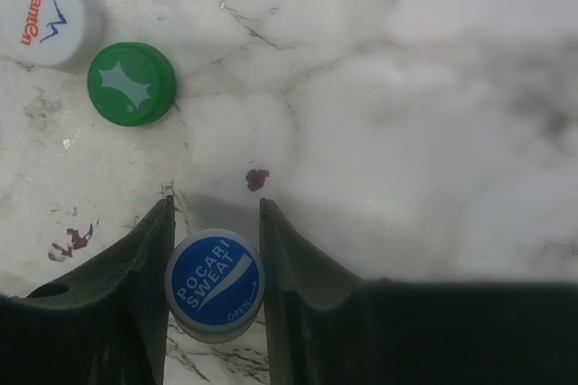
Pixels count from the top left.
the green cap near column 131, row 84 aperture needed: 3.1 centimeters
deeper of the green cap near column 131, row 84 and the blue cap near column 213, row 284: The green cap
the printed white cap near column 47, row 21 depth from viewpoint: 14.3 centimeters
